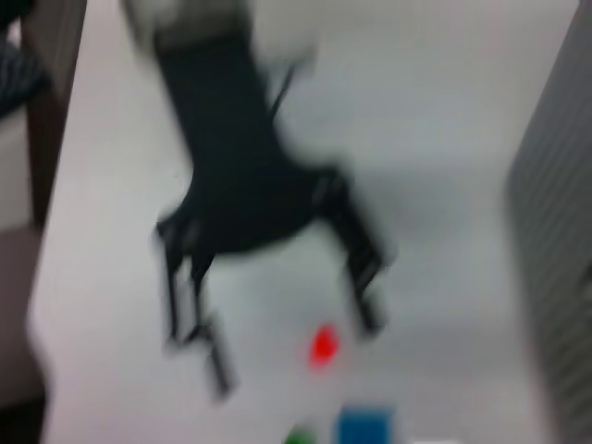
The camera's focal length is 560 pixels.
1. closer one? the surface at (343, 284) / the surface at (561, 133)
(A) the surface at (561, 133)
(B) the surface at (343, 284)
A
2. Camera-to-surface at (240, 400) range?
(A) 166mm
(B) 334mm
(C) 83mm
B
3. Which one is more in the foreground, the surface at (49, 273) or the surface at (126, 117)?
(A) the surface at (126, 117)
(B) the surface at (49, 273)
B
4. Say the depth of the surface at (249, 289).
(A) 958mm
(B) 368mm
(C) 594mm
B
